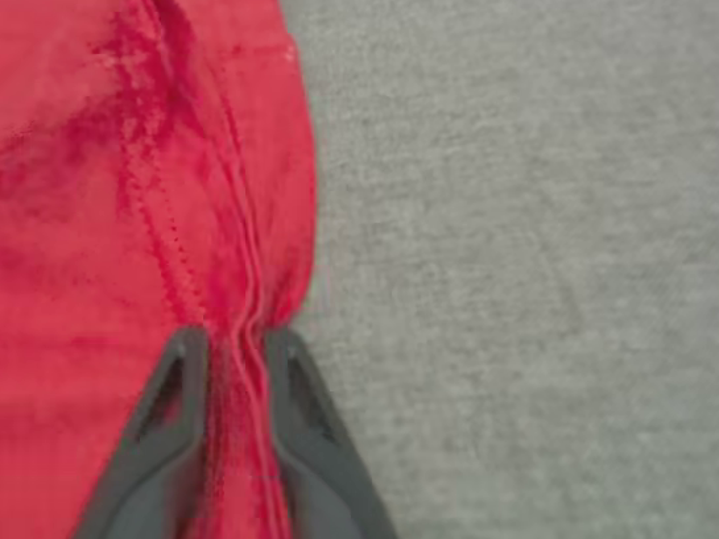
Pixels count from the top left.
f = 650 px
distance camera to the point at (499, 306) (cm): 10.5
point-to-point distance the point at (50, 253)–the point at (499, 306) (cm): 7.5
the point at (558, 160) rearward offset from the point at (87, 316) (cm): 2.5
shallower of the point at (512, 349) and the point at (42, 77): point at (512, 349)
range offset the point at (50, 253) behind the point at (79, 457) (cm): 2.1
